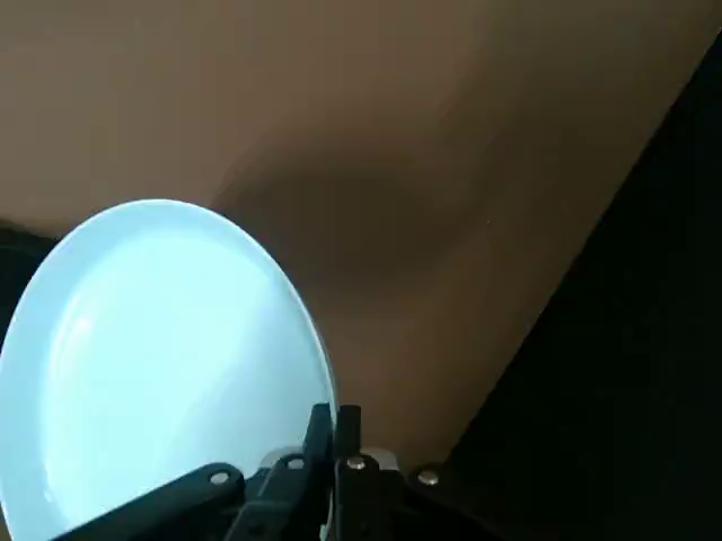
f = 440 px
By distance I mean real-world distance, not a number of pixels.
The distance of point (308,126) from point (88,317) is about 8.2 inches.
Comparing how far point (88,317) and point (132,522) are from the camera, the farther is point (88,317).
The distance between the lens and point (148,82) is 11.0 inches.
